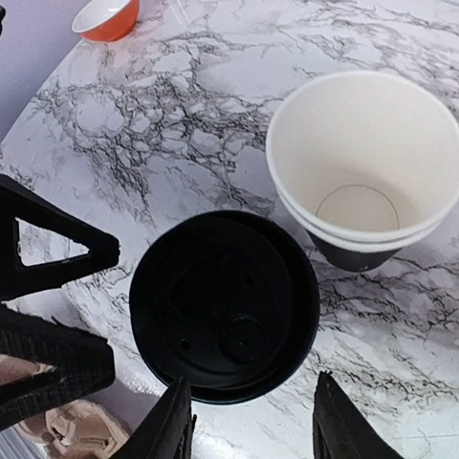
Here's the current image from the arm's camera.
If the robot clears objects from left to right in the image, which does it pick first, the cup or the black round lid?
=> The black round lid.
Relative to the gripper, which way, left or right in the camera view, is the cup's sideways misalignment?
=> Right.
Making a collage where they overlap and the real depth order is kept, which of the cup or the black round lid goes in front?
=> The black round lid.
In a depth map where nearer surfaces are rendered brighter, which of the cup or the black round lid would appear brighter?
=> The black round lid.
